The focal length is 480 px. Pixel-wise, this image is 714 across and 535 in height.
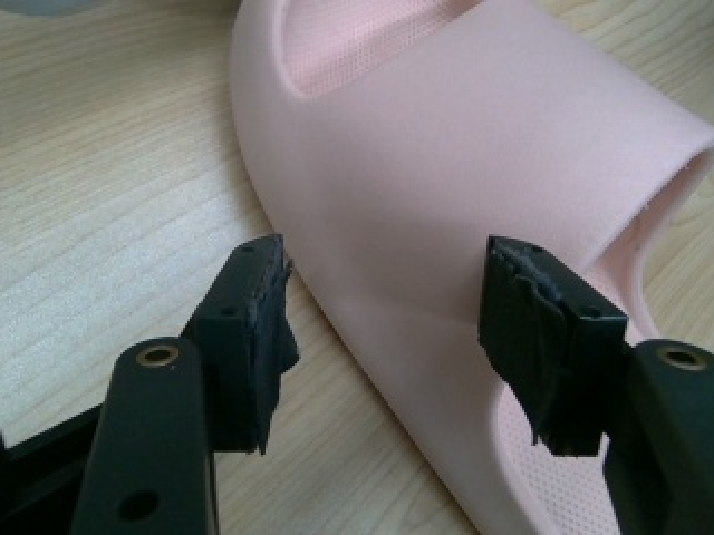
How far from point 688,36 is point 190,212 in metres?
0.30

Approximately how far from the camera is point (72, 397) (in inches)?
4.81

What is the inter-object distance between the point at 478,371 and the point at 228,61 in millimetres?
133

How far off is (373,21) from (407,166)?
6.3 cm

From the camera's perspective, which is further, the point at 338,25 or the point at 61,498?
the point at 338,25

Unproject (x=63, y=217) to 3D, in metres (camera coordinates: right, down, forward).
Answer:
(-0.084, -0.014, 0.133)

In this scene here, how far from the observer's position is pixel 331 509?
5.48 inches

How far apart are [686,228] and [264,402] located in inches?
9.25

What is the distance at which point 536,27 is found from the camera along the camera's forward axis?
133mm

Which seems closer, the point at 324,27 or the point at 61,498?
the point at 61,498

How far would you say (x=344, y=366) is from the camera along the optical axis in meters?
0.15

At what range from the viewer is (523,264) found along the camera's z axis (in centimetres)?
8.8

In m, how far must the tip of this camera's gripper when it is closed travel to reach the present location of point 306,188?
0.04

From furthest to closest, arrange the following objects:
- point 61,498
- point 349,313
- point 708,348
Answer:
point 708,348
point 349,313
point 61,498

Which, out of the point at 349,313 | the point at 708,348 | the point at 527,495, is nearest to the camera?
the point at 527,495

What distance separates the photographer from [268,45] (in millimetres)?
136

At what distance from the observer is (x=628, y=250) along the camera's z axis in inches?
6.43

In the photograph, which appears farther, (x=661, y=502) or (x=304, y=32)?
(x=304, y=32)

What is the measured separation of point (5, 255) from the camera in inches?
4.92

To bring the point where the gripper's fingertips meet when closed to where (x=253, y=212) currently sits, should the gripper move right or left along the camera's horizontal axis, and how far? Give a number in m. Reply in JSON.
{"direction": "left", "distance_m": 0.039}

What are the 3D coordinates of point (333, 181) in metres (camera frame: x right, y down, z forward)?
(-0.007, -0.023, 0.132)

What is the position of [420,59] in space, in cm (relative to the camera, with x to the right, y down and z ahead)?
(1.6, -5.4, 12.5)

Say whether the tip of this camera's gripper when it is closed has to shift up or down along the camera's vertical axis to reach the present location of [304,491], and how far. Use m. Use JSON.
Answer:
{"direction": "down", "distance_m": 0.058}

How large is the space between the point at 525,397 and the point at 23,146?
0.15m

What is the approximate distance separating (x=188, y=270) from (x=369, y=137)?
0.216 ft

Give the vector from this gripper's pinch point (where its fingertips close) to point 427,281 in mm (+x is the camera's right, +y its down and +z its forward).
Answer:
(10, -3, -3)

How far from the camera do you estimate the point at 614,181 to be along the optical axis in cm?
11.1
